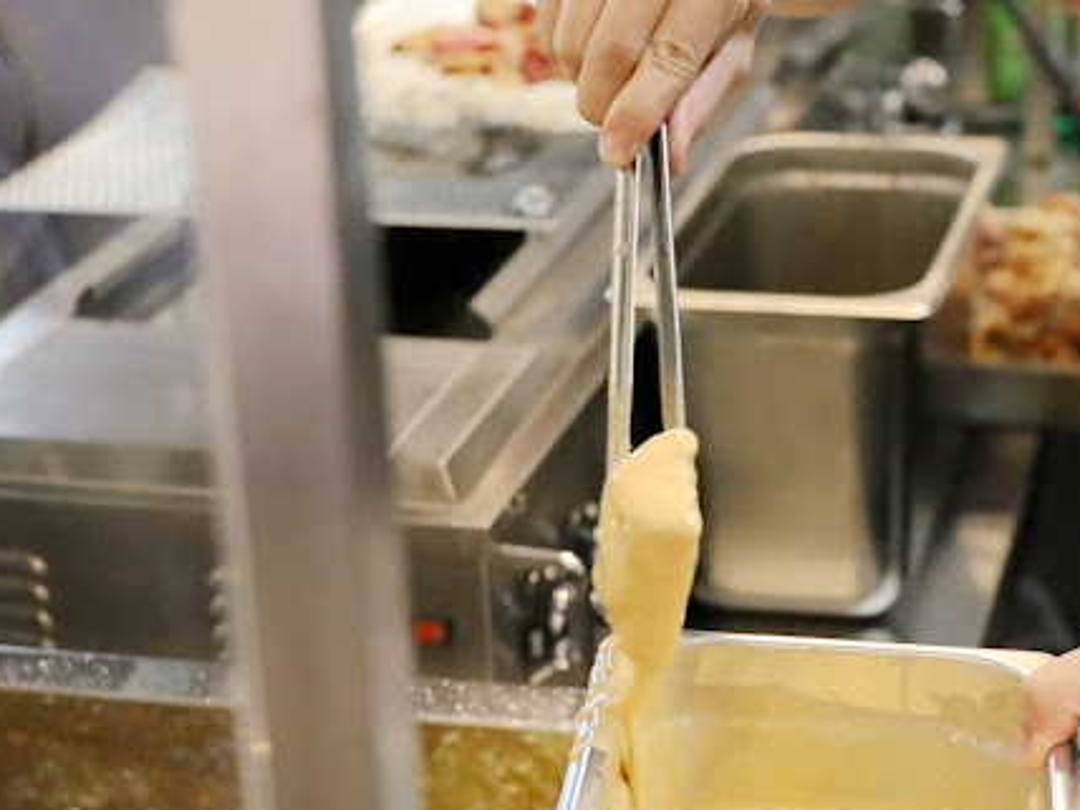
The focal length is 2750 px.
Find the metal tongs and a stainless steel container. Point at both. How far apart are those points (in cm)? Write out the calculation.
Metal tongs: at (629, 301), depth ≈ 81.9 cm
Stainless steel container: at (816, 357), depth ≈ 123.6 cm
Offset across the image ≈ 6.6 cm
Depth offset = 123.6 - 81.9 = 41.7 cm
Straight-line distance = √(offset across the image² + depth offset²) = √(6.6² + 41.7²) = 42.2 cm
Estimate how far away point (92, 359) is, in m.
1.069
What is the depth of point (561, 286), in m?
1.287
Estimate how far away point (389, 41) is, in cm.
150.0
